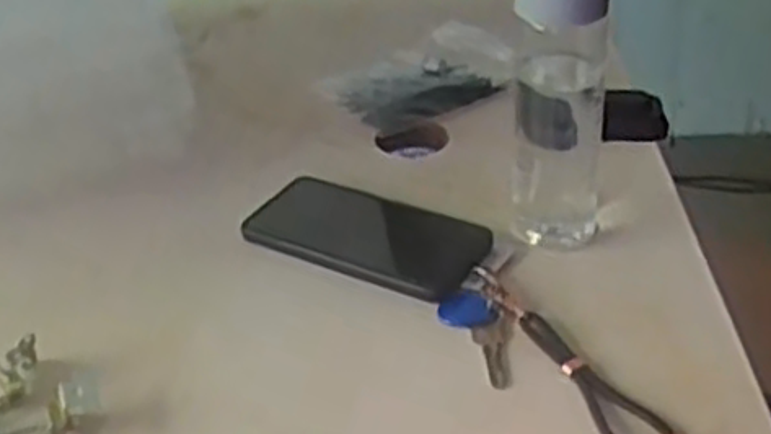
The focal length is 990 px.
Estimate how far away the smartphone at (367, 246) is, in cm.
68.3
